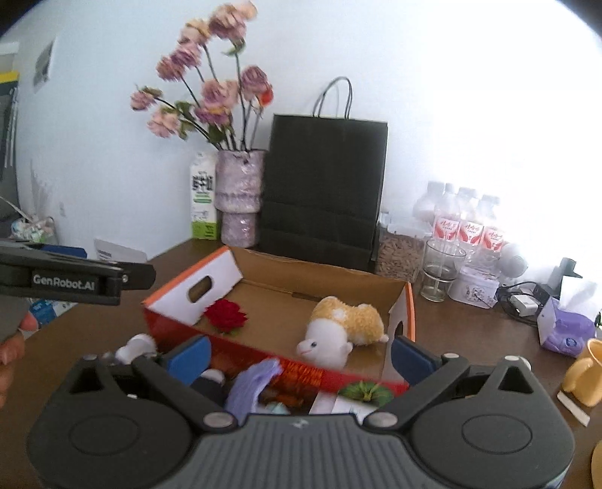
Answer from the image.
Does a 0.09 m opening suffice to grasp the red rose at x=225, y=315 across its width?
Yes.
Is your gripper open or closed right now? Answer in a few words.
It is open.
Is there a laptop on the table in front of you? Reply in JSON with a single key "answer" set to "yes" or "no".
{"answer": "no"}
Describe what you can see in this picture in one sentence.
A dark table against a white wall holds an open cardboard box with a plush toy and a red flower in it, along with a vase of pink flowers, a black paper bag, water bottles and other small items, with black gripper fingers in the foreground.
